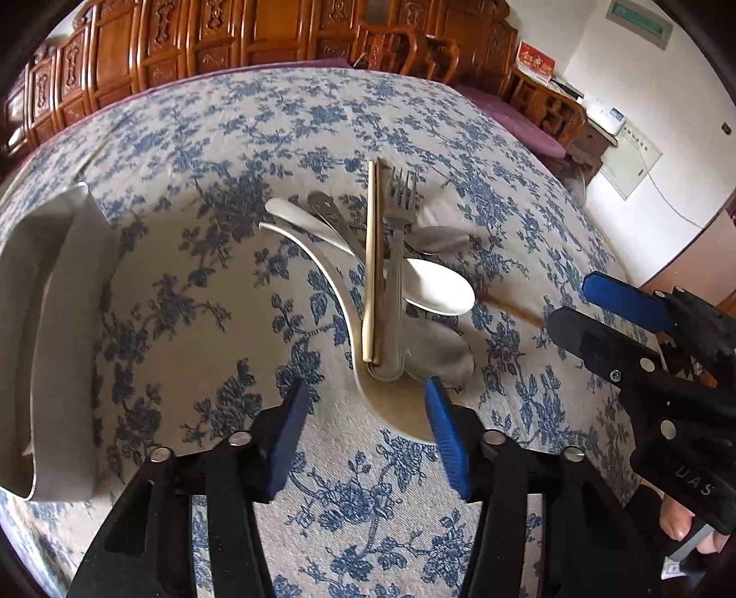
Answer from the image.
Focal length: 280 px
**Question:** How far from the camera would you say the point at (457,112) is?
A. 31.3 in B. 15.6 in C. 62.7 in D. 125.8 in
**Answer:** B. 15.6 in

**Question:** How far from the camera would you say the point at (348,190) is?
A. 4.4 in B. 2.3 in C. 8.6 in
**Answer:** C. 8.6 in

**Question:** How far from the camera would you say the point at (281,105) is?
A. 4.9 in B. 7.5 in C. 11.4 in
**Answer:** C. 11.4 in

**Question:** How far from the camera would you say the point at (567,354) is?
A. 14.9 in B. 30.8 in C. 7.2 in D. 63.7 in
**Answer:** C. 7.2 in

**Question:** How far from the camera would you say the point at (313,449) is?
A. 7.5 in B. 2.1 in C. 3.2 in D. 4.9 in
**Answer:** D. 4.9 in

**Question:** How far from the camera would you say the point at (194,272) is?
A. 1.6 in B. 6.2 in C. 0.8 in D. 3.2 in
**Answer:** B. 6.2 in

